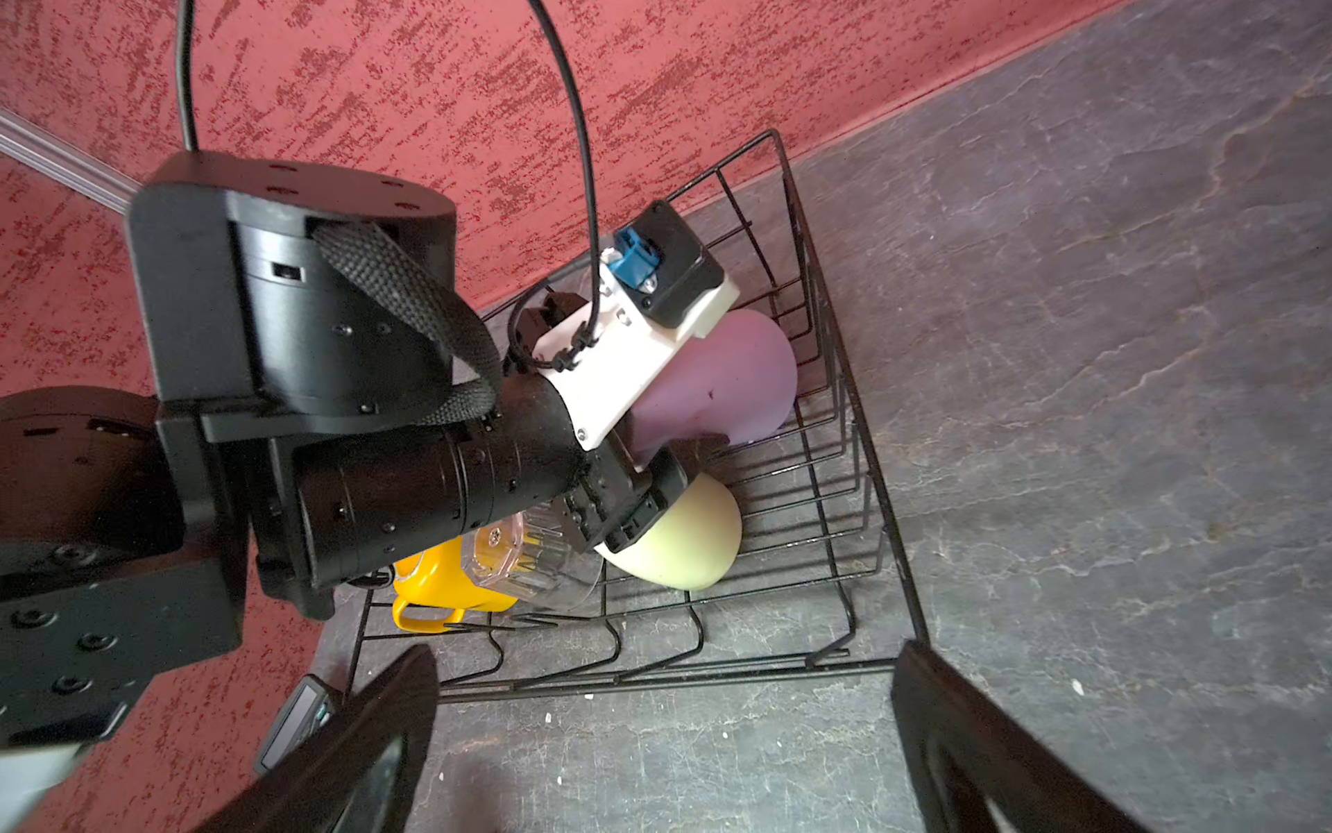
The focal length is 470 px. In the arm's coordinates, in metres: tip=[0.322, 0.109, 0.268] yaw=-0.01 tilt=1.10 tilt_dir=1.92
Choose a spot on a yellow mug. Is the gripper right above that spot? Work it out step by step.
Yellow mug: pixel (432, 582)
Going straight down, the gripper lands at: (903, 693)
Gap right in the image ≈ -0.315 m
Gap up in the image ≈ 0.069 m
Image right, in the arm's axes = (cos(yaw), sin(yaw)) = (cos(-0.01), sin(-0.01)) = (1.000, -0.010)
Image up, in the arm's axes = (-sin(yaw), cos(yaw)) = (0.010, 1.000)
Move = gap right * image right + gap up * image up = -0.315 * (1.000, -0.010) + 0.069 * (0.010, 1.000) = (-0.314, 0.072) m
Target = tip + move = (0.322, 0.109) + (-0.314, 0.072) = (0.008, 0.181) m
Length of the move = sqrt((-0.314)^2 + 0.072^2) = 0.322 m
Lined up (within 0.02 m)? 0.322 >= 0.02, so no
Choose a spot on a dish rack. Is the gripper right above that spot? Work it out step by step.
Dish rack: pixel (774, 623)
Going straight down, the gripper lands at: (903, 693)
Gap right in the image ≈ -0.075 m
Gap up in the image ≈ 0.040 m
Image right, in the arm's axes = (cos(yaw), sin(yaw)) = (cos(-0.01), sin(-0.01)) = (1.000, -0.010)
Image up, in the arm's axes = (-sin(yaw), cos(yaw)) = (0.010, 1.000)
Move = gap right * image right + gap up * image up = -0.075 * (1.000, -0.010) + 0.040 * (0.010, 1.000) = (-0.075, 0.041) m
Target = tip + move = (0.322, 0.109) + (-0.075, 0.041) = (0.247, 0.150) m
Length of the move = sqrt((-0.075)^2 + 0.041^2) = 0.085 m
Lined up (within 0.02 m)? 0.085 >= 0.02, so no
